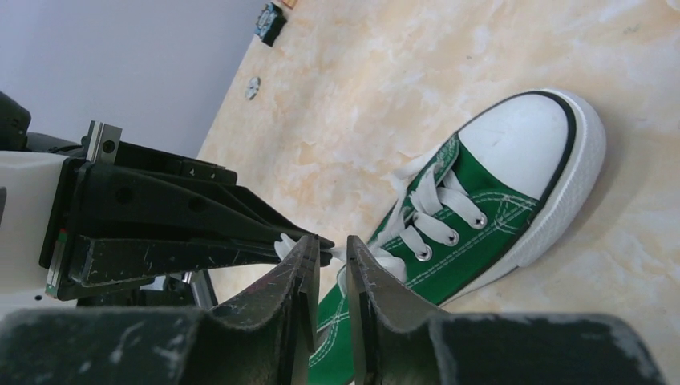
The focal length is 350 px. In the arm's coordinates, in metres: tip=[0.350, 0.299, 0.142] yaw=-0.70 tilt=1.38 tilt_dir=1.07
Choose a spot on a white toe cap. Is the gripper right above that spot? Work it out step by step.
White toe cap: at (516, 135)
Where the gripper would land: (422, 269)
Offset right in the picture ≈ 0.062 m
Offset up in the picture ≈ 0.064 m
Picture right, in the arm's axes = (cos(yaw), sin(yaw)) = (cos(-0.70), sin(-0.70)) = (0.765, -0.644)
Picture up, in the arm's axes = (-sin(yaw), cos(yaw)) = (0.644, 0.765)
Move = offset right × picture right + offset up × picture up = 0.062 × (0.765, -0.644) + 0.064 × (0.644, 0.765) = (0.089, 0.009) m
New position = tip + move = (0.350, 0.299) + (0.089, 0.009) = (0.439, 0.308) m
Distance to move = √(0.089² + 0.009²) = 0.089 m
Lined up (within 0.02 m)? 0.089 ≥ 0.02, so no
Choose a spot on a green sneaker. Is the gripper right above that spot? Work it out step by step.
Green sneaker: at (489, 202)
Where the gripper would land: (422, 269)
Offset right in the picture ≈ 0.042 m
Offset up in the picture ≈ 0.030 m
Picture right, in the arm's axes = (cos(yaw), sin(yaw)) = (cos(-0.70), sin(-0.70)) = (0.765, -0.644)
Picture up, in the arm's axes = (-sin(yaw), cos(yaw)) = (0.644, 0.765)
Move = offset right × picture right + offset up × picture up = 0.042 × (0.765, -0.644) + 0.030 × (0.644, 0.765) = (0.051, -0.004) m
New position = tip + move = (0.350, 0.299) + (0.051, -0.004) = (0.401, 0.295) m
Distance to move = √(0.051² + (-0.004)²) = 0.051 m
Lined up (within 0.02 m)? 0.051 ≥ 0.02, so no
